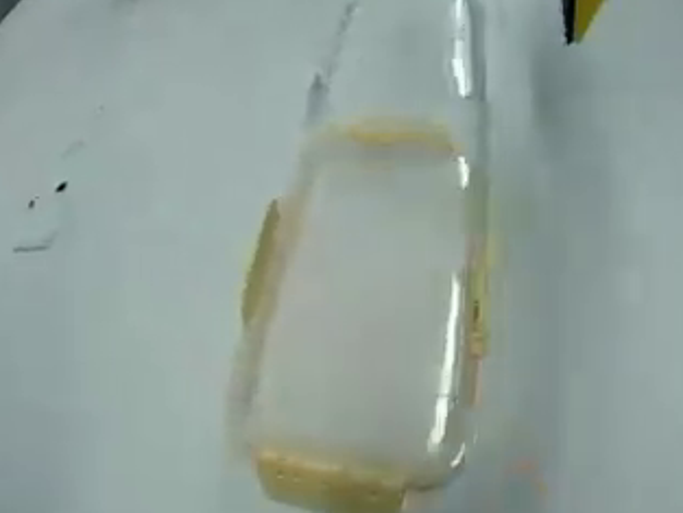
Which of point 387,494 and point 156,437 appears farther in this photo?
point 156,437

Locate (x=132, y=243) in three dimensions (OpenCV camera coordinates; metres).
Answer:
(-0.132, -0.013, 0.274)

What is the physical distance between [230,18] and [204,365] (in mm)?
330

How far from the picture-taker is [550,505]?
158mm

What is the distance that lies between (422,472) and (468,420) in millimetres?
30

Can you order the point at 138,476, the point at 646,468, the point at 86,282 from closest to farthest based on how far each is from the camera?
the point at 646,468
the point at 138,476
the point at 86,282

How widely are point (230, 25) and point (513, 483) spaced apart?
0.41m

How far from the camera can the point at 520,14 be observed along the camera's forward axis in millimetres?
311

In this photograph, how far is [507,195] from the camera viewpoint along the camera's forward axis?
0.23m

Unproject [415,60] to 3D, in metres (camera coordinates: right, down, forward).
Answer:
(0.051, -0.139, 0.299)

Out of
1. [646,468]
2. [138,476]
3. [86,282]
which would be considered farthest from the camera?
[86,282]

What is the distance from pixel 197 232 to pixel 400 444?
0.545 ft

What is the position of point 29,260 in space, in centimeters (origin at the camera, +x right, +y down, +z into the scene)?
(-23.8, -0.9, 29.7)

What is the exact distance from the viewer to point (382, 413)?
0.627 ft

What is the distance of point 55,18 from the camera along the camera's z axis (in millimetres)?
577

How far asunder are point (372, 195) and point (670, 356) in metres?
0.17

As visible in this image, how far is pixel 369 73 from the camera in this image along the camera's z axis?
0.30 metres

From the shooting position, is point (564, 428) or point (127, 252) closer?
point (564, 428)

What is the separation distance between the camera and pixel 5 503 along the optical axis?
0.21 metres

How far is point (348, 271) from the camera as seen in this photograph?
0.748 ft

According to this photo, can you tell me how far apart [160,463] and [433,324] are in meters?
0.15

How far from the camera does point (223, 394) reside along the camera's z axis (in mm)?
212

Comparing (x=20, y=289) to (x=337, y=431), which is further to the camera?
(x=20, y=289)
